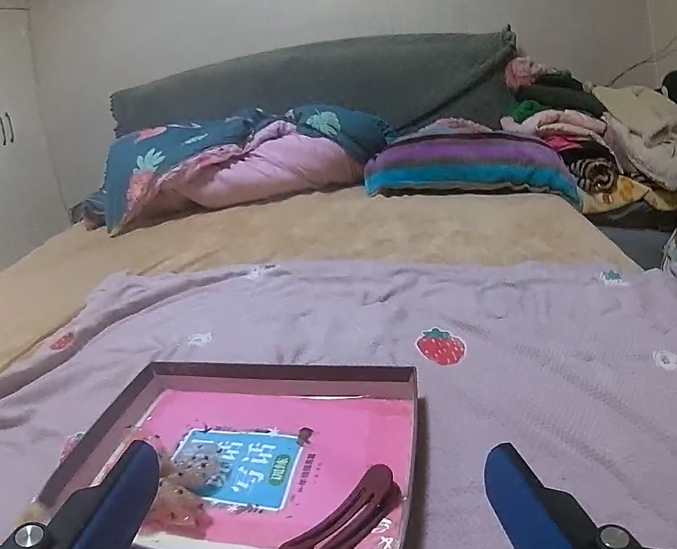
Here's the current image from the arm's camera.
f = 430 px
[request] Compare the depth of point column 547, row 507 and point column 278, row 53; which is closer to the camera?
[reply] Point column 547, row 507 is closer.
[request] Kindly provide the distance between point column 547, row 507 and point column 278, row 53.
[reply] That's roughly 7.6 ft.
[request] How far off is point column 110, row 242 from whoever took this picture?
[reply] Point column 110, row 242 sits about 4.1 ft away.
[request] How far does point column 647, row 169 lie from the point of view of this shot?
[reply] I'd say 4.2 ft.
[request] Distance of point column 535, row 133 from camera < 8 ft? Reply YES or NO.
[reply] YES
